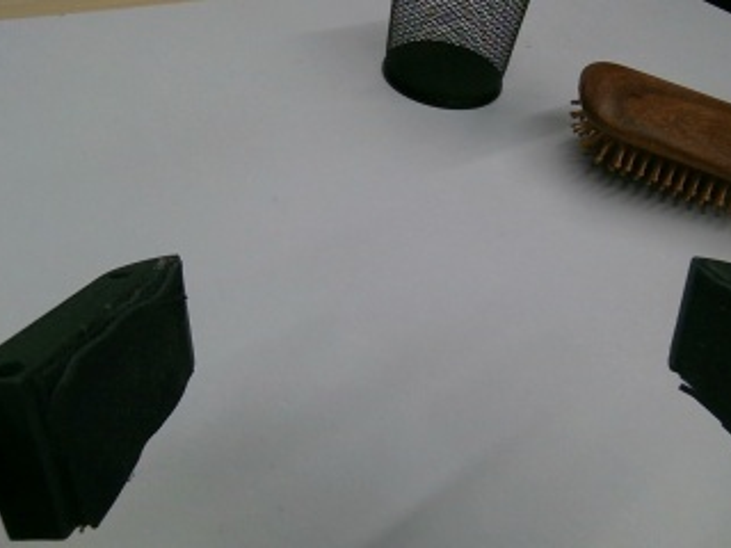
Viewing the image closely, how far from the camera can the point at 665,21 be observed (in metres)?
0.456

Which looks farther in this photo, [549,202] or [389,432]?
[549,202]

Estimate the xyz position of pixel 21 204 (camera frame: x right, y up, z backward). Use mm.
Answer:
(-152, 31, -229)

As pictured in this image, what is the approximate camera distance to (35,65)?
0.303m

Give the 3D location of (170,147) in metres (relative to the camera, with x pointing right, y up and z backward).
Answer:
(-0.101, 0.066, -0.265)

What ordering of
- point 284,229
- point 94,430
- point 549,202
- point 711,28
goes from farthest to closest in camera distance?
point 711,28, point 549,202, point 284,229, point 94,430

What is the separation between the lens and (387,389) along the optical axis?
18.4 centimetres

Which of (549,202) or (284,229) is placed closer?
(284,229)

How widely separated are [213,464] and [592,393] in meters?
0.141

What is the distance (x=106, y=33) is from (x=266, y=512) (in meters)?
0.327

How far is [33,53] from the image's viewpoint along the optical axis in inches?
12.25

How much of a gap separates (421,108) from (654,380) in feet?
0.678

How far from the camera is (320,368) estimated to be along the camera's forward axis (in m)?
0.187

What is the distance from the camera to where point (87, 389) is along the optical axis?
6.6cm

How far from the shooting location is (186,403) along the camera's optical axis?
175mm

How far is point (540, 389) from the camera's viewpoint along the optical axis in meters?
0.188

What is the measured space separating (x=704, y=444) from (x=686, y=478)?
0.72 inches

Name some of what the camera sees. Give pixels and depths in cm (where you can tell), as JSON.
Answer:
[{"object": "mesh cup", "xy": [453, 53]}, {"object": "hairbrush", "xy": [691, 138], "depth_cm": 24.3}]
